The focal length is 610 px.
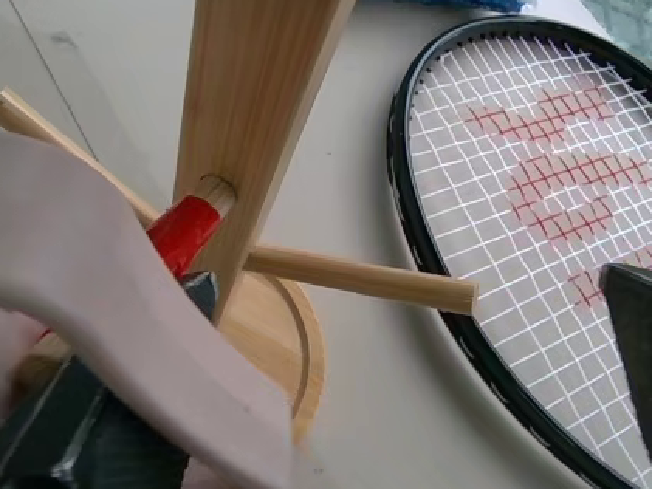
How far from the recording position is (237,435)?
2.89 inches

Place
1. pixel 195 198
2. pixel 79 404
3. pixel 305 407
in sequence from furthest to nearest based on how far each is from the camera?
pixel 305 407 > pixel 195 198 > pixel 79 404

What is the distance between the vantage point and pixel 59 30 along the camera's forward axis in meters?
0.323

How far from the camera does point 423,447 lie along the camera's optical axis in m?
0.282

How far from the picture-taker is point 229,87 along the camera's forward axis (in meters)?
0.111

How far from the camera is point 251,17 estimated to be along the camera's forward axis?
0.097m

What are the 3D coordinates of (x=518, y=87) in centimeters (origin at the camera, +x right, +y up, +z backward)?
(11.9, 9.8, -37.1)

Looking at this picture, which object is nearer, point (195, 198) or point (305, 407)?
point (195, 198)

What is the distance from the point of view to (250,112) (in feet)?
0.374

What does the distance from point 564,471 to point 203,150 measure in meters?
0.249

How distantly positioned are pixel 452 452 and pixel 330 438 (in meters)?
0.058

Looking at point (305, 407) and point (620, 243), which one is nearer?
point (305, 407)

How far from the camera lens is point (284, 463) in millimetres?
78

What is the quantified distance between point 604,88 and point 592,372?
18.8 centimetres

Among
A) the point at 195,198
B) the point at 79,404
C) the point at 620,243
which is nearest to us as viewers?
the point at 79,404

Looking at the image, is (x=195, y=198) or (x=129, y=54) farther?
(x=129, y=54)

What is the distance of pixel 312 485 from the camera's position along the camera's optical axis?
10.52 inches

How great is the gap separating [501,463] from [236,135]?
0.753 feet

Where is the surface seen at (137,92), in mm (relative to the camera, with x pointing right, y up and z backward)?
(-99, 80, -320)

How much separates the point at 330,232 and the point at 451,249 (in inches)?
2.49

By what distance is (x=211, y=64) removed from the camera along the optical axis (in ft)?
0.359

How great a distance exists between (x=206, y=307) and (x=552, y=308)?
0.256 metres

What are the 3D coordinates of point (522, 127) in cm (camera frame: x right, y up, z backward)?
(11.8, 7.0, -35.9)
